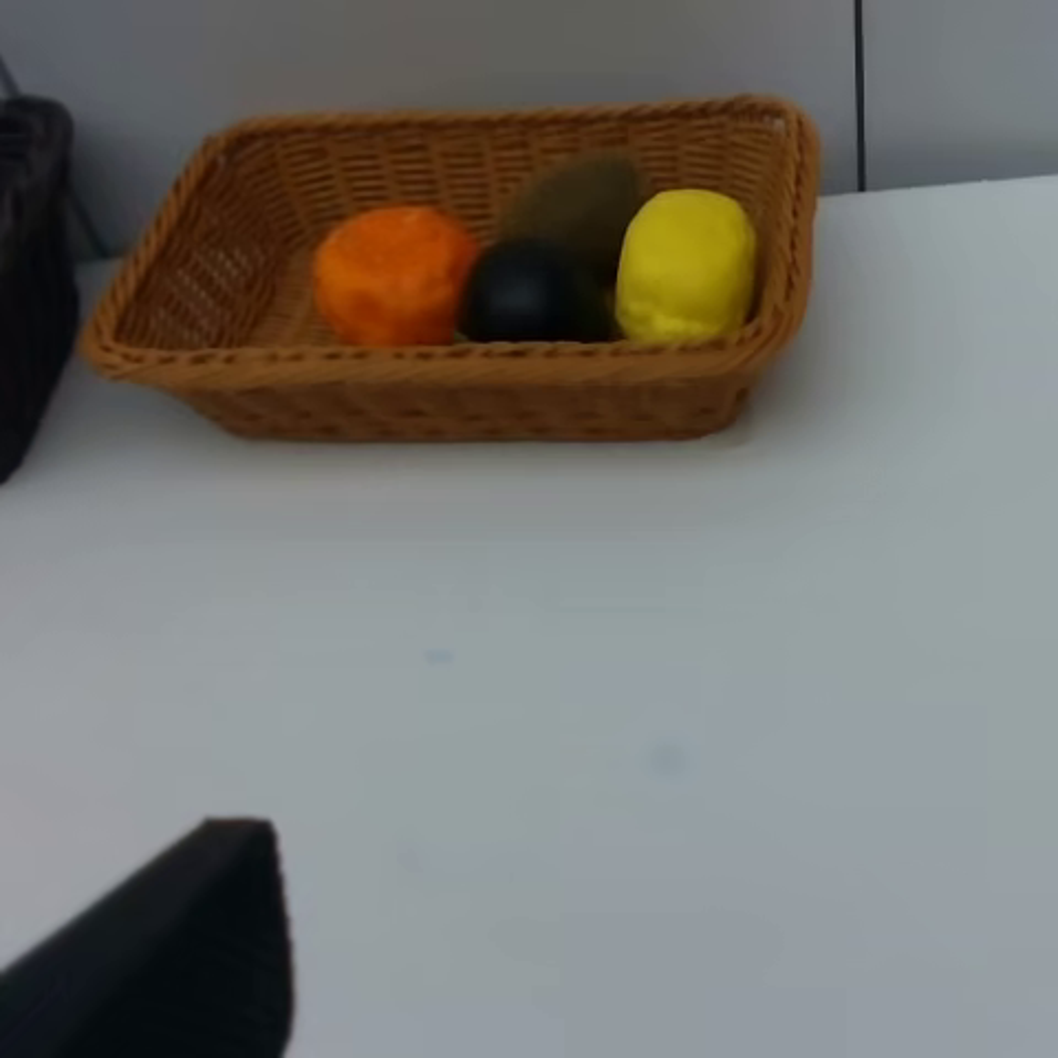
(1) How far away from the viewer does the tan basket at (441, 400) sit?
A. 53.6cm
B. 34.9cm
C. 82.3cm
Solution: A. 53.6cm
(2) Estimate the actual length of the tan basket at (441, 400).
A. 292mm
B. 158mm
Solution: A. 292mm
